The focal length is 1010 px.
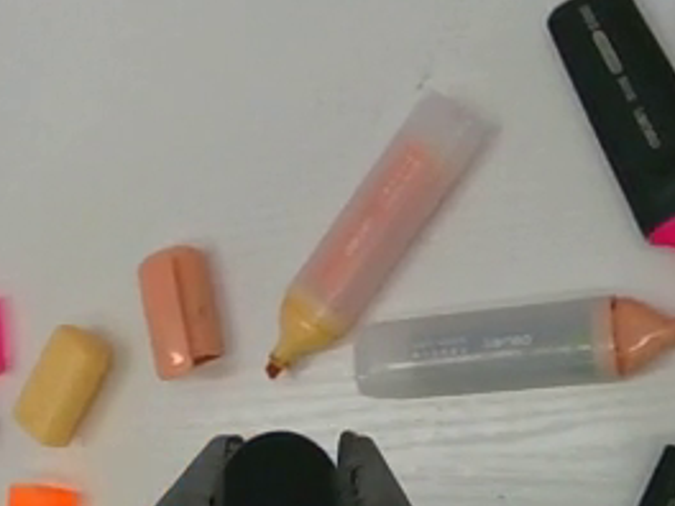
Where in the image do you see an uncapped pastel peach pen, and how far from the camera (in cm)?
(379, 228), 31.1 cm

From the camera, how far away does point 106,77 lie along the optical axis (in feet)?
1.26

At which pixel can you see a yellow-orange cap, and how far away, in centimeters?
[62,384], 35.1 centimeters

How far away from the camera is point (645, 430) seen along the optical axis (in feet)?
0.91

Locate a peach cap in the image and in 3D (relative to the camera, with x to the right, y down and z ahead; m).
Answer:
(182, 307), at (-0.051, 0.019, 0.336)

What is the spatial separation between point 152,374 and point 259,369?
0.04 m

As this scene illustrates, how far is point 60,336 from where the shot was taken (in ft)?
1.17

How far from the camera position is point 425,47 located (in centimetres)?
32.8

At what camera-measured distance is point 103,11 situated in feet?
1.28

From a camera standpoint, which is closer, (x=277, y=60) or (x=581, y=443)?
(x=581, y=443)

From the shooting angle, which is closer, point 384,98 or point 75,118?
point 384,98

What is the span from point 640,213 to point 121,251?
7.35 inches

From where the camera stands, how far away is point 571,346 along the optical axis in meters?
0.28

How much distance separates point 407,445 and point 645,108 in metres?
0.12

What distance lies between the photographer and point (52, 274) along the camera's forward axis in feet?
1.25

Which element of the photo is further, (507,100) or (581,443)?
(507,100)

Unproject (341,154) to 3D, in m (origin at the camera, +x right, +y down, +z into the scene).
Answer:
(0.001, -0.032, 0.335)

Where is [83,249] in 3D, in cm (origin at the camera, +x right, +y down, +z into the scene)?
(-9.5, -0.1, 37.8)

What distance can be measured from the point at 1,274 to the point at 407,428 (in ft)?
0.59

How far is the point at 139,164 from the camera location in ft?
1.22
